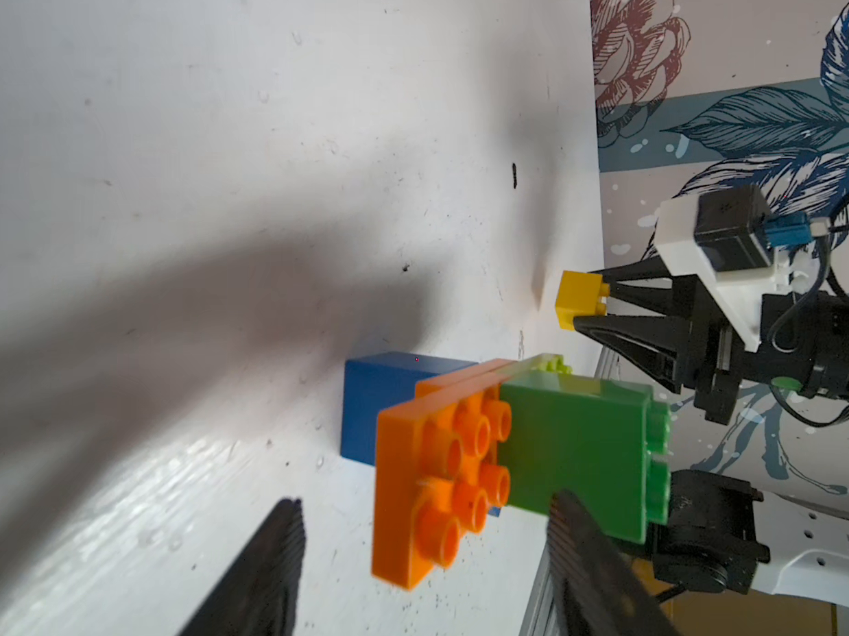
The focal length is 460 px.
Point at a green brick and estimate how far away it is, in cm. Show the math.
Pixel: (586, 424)
Opposite edges: (501, 444), (667, 467)
Apparent span = sqrt((667 - 501)^2 + (467 - 444)^2) = 168 px
True span ≈ 4.3 cm
Distance = focal length * true span / apparent span = 460 * 4.3 / 168 = 11.8 cm
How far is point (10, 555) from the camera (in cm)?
8.3
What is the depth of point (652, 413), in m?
0.12
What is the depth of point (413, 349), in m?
0.20
